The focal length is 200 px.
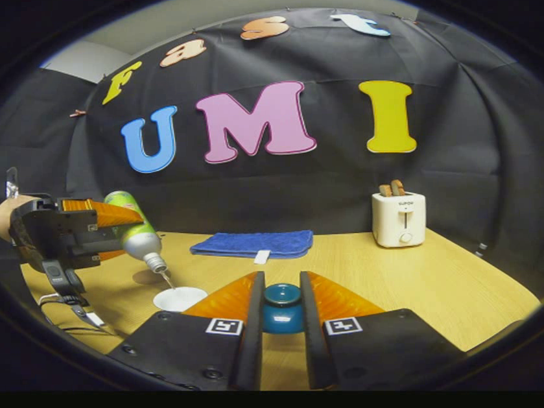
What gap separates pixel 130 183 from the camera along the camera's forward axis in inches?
26.41

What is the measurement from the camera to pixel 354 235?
51.9 centimetres

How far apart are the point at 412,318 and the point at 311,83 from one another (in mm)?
561

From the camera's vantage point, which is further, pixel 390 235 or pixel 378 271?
pixel 390 235

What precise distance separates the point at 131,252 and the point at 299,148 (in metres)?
0.458

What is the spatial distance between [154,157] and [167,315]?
2.278 feet

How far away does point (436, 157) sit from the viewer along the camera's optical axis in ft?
1.294

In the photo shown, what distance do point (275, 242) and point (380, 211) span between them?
0.282 m

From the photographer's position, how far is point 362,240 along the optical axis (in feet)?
1.561

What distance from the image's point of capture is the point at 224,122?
0.506 metres

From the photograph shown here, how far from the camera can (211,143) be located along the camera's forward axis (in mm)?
539

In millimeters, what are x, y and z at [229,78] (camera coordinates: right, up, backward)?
(-130, 419, -446)

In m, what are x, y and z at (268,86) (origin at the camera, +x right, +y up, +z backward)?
(-0.015, 0.365, -0.441)

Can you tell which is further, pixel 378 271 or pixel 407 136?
pixel 407 136

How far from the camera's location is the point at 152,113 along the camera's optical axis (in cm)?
53.1

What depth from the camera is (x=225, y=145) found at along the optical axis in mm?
534

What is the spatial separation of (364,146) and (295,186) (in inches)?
8.90

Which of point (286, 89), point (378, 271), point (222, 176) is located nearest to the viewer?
point (378, 271)

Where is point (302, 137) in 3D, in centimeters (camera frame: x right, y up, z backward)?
(7.8, 19.6, -48.3)

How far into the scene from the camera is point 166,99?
501 mm

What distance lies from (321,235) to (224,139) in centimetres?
42.7

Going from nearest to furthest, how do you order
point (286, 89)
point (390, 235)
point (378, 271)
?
point (378, 271), point (390, 235), point (286, 89)
